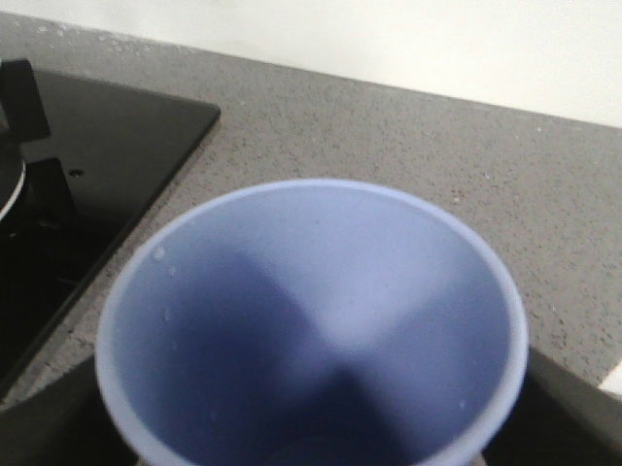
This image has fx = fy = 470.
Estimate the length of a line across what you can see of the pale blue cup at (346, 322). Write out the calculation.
Real size ≈ 7.4 cm
Edge pixels: (100, 322), (526, 322)
Size in the image = 526 - 100 = 426 px
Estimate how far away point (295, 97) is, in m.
0.391
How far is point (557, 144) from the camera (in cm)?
37.3
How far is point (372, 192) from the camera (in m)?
0.109
